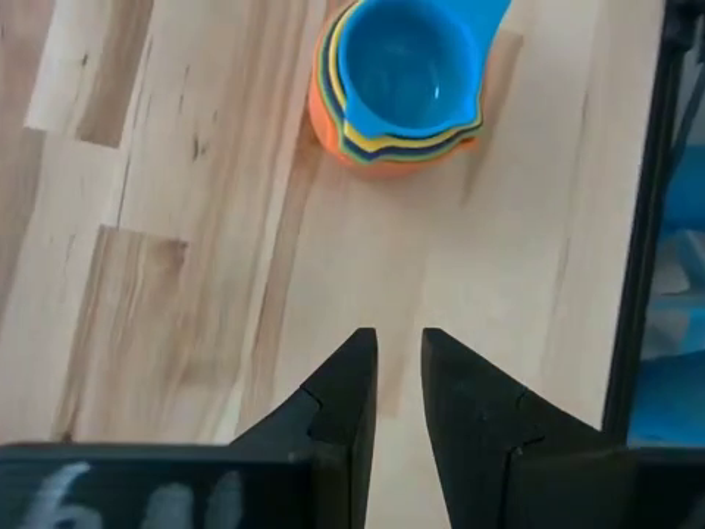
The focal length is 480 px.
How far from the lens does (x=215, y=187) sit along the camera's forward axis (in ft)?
0.841

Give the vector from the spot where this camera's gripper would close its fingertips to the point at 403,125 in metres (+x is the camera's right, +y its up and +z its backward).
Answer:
(0.011, 0.084, -0.110)

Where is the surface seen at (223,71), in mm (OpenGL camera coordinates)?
(-70, 105, -259)

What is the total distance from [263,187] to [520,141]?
0.162m

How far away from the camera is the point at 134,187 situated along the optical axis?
9.74 inches

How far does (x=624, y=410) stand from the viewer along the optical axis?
306 millimetres

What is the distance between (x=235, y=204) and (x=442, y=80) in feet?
0.406

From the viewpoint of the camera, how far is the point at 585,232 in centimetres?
30.4

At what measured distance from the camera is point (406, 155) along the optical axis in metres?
0.218

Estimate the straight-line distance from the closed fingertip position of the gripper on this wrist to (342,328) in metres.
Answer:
0.161

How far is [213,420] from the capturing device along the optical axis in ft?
0.825

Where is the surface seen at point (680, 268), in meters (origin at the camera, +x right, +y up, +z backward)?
(0.859, -0.010, -1.217)

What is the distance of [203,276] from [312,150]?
0.299ft

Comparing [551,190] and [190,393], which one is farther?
[551,190]

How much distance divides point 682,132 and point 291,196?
10.66 inches

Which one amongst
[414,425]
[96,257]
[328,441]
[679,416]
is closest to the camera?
[328,441]

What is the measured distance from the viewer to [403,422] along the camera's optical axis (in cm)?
27.4

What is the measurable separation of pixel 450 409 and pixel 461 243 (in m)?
0.212

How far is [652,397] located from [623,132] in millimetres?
616

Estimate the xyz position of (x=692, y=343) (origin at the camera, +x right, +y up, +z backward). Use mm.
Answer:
(845, -195, -1152)

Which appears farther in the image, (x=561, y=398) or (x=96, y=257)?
(x=561, y=398)

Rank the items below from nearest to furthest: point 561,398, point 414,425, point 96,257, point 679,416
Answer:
point 96,257, point 414,425, point 561,398, point 679,416

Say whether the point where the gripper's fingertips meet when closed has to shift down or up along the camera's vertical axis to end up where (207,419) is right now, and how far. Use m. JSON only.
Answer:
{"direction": "down", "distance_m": 0.062}

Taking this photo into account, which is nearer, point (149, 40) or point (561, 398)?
point (149, 40)

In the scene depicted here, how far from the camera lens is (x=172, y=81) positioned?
253 mm

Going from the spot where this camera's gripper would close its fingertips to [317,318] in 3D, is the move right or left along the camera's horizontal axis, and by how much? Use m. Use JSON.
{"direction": "left", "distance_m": 0.031}

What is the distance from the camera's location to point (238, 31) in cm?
26.2
